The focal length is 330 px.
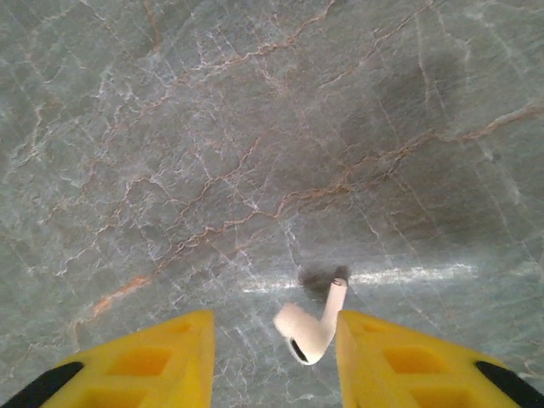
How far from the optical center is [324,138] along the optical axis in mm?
118

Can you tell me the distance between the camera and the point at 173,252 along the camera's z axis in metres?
0.156

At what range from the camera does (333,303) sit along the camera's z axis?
127 mm

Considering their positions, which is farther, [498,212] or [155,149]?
[155,149]

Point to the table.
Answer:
(171, 127)

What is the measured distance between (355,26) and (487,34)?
0.123 feet

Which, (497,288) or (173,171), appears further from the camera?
(173,171)

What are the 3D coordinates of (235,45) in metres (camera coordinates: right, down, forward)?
(-0.014, -0.056, 0.119)

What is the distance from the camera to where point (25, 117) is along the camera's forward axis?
0.164m

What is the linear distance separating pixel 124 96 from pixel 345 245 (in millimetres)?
111

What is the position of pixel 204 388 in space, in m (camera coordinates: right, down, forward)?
(-0.017, 0.045, 0.079)

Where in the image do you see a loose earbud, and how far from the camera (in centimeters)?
[313,327], 12.4 centimeters

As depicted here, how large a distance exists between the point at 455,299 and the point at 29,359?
270 millimetres

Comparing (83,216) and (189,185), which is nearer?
(189,185)

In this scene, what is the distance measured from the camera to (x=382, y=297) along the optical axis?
0.128 m

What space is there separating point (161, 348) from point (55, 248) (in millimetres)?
152

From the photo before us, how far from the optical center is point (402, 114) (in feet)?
0.351

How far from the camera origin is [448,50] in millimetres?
98

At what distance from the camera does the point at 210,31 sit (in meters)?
0.120
